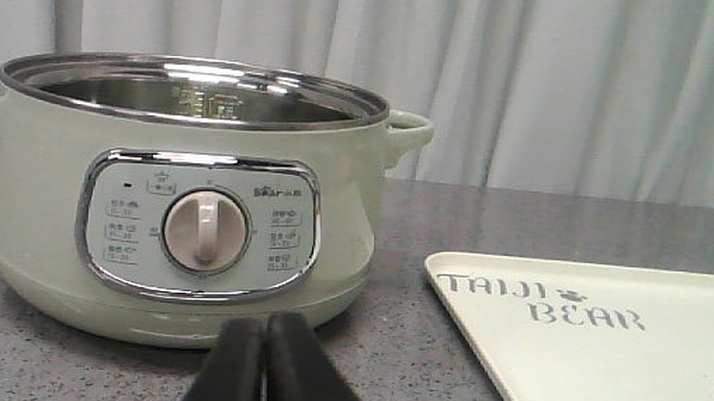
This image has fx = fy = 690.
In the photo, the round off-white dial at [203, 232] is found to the left of the gripper.
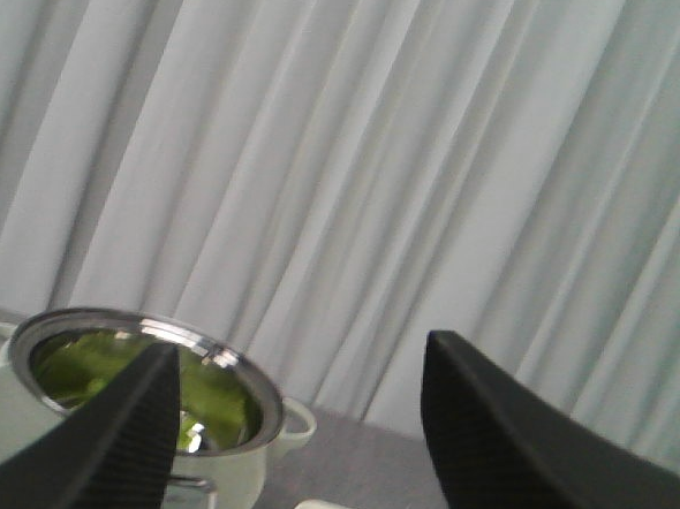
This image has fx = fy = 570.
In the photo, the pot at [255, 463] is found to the left of the gripper.
